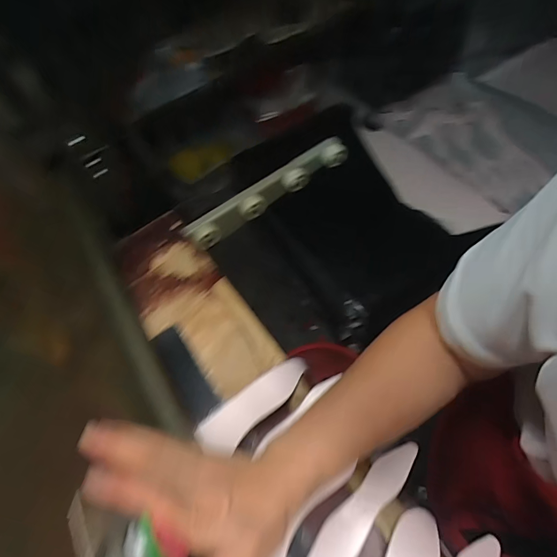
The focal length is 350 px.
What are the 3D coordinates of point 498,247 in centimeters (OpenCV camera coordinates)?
(15.1, -2.1, 24.4)

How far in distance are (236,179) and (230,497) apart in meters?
1.51

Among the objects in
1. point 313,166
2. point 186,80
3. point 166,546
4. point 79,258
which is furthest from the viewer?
point 186,80

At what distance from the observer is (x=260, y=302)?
159.7 cm

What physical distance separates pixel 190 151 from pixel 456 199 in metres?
1.04

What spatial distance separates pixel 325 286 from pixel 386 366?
92.3 centimetres

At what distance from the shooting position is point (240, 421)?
1.382ft

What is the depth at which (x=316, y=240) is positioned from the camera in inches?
47.14

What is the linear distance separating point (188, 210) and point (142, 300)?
3.855ft

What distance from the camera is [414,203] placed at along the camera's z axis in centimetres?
112.5

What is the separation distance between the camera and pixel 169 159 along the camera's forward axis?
148.5 centimetres

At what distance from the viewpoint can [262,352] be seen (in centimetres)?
48.9

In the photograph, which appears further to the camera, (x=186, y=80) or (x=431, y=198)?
(x=186, y=80)

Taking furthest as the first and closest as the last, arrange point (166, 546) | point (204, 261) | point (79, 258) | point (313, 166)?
1. point (313, 166)
2. point (204, 261)
3. point (79, 258)
4. point (166, 546)

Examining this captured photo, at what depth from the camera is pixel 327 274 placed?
121.9 centimetres

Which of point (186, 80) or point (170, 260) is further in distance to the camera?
point (186, 80)

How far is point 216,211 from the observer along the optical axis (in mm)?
683

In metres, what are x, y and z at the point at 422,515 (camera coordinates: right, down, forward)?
(0.144, 0.237, 0.354)

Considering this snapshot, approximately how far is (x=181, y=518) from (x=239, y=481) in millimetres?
47

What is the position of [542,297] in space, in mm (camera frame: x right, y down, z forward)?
(153, 11, 205)

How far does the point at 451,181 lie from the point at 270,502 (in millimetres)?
1177

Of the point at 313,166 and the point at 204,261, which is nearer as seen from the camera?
the point at 204,261

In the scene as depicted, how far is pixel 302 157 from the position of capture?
0.71m
